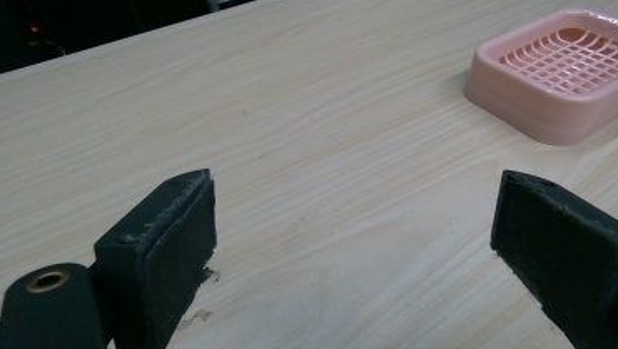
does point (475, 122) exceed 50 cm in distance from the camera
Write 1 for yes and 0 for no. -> 0
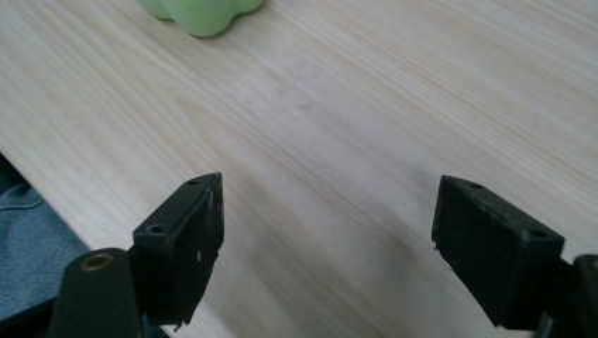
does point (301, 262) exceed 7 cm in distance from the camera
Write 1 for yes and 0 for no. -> 1
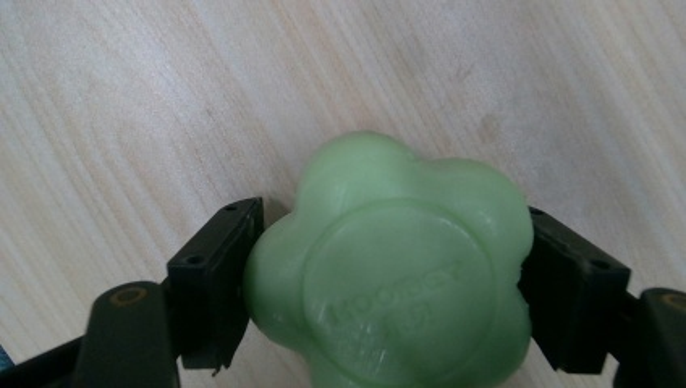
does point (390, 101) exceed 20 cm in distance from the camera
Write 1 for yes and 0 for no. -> 0
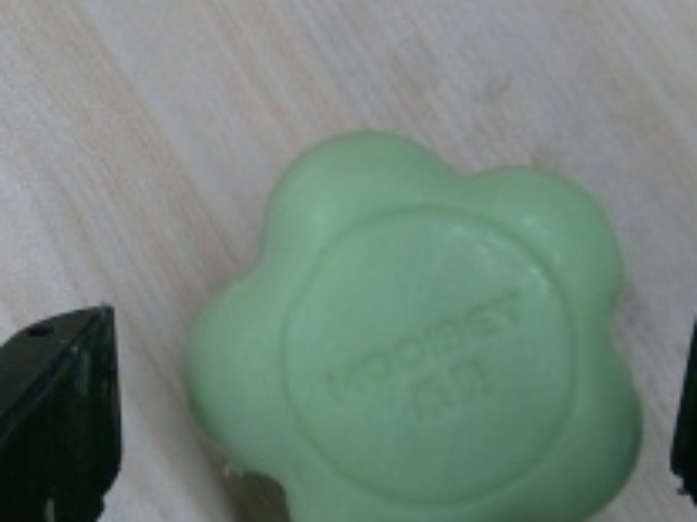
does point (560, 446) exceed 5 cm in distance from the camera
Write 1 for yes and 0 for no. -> 1
